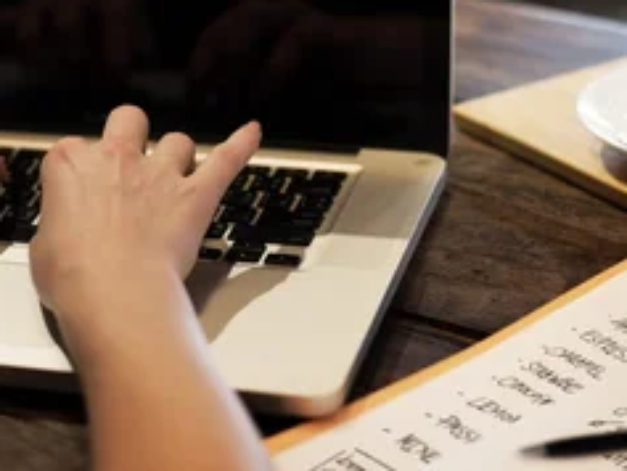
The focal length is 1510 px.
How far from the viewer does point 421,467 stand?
775mm

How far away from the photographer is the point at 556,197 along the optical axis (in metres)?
1.06

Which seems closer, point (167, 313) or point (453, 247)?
point (167, 313)

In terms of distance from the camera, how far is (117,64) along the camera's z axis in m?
1.06

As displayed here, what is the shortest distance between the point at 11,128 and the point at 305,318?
0.33 meters

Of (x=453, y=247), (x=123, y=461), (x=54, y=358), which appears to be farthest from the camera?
(x=453, y=247)

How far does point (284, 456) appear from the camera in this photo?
0.78 m

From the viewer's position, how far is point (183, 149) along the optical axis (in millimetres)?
920

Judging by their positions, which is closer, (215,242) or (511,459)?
(511,459)

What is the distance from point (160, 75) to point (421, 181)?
0.20m

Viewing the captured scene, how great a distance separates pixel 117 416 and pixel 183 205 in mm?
188

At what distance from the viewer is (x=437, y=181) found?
102 centimetres

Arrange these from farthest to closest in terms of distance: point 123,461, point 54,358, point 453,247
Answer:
point 453,247 → point 54,358 → point 123,461

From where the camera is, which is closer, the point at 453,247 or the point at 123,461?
the point at 123,461

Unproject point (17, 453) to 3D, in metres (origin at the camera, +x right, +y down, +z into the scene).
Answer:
(-0.16, 0.12, 0.80)

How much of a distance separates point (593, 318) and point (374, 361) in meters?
0.13

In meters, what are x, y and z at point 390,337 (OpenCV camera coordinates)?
(0.04, 0.06, 0.90)

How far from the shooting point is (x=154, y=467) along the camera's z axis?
68cm

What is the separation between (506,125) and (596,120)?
69 mm

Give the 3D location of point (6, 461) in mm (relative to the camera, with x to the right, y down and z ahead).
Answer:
(-162, 119, 795)

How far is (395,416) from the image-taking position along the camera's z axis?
82cm

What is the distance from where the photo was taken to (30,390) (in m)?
0.85

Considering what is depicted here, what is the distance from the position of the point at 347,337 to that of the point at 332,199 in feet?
0.52
